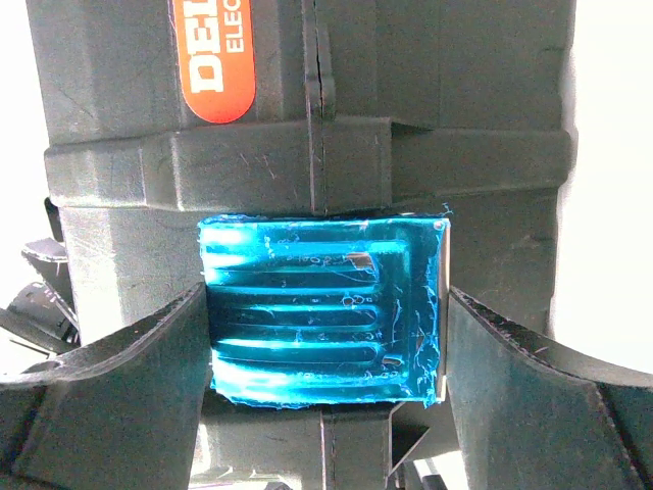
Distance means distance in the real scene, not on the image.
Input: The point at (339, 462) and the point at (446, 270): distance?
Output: 9.3 cm.
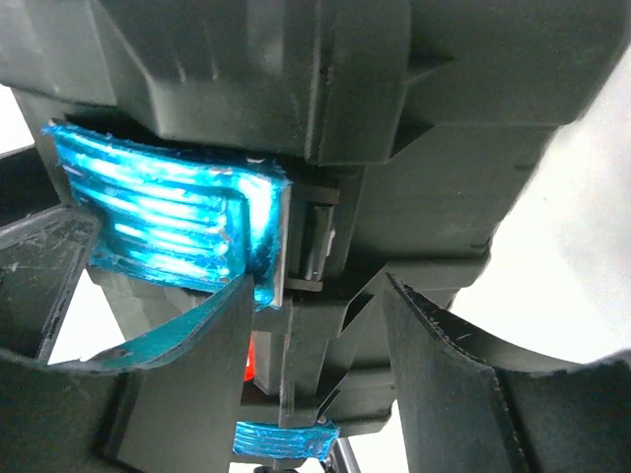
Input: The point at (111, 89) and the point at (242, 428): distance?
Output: 25.5 cm.
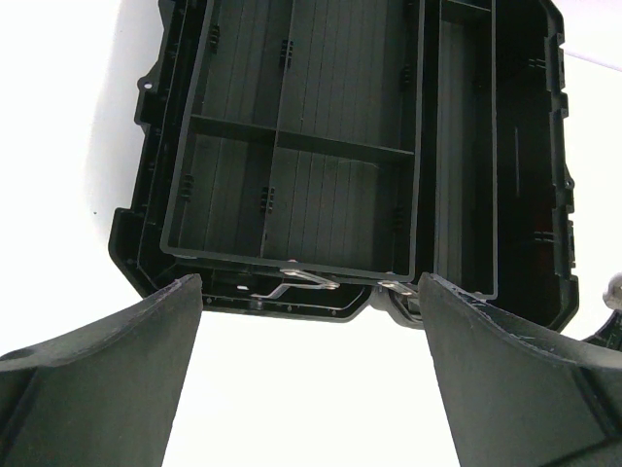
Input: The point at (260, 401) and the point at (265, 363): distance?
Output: 3.8 cm.
